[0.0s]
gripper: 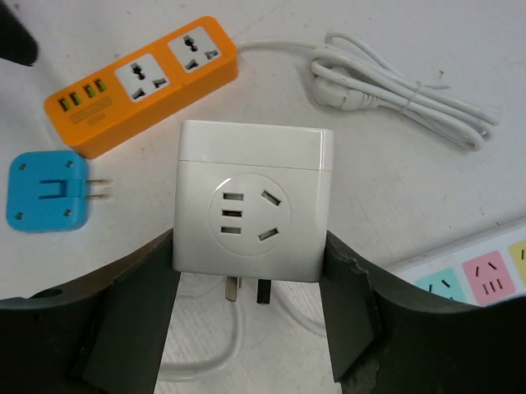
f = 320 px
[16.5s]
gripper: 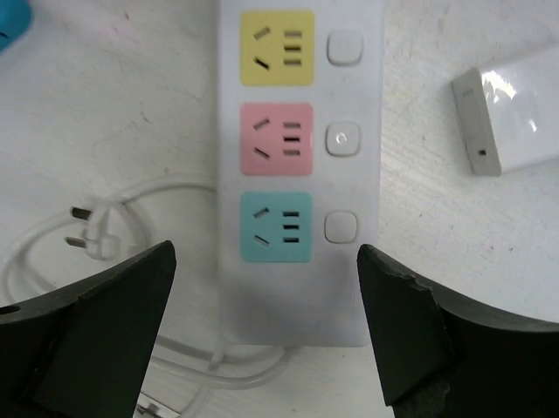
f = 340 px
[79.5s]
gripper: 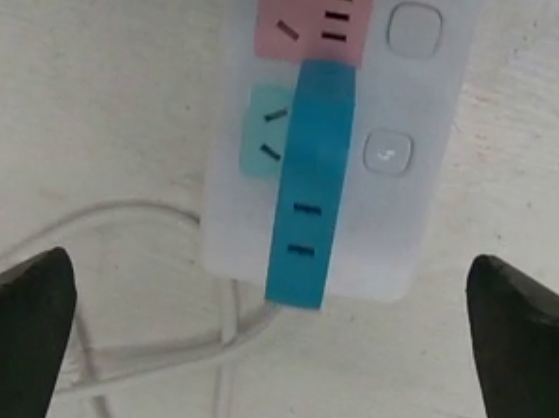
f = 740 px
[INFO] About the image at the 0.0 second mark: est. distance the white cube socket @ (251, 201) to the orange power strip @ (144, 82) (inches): 8
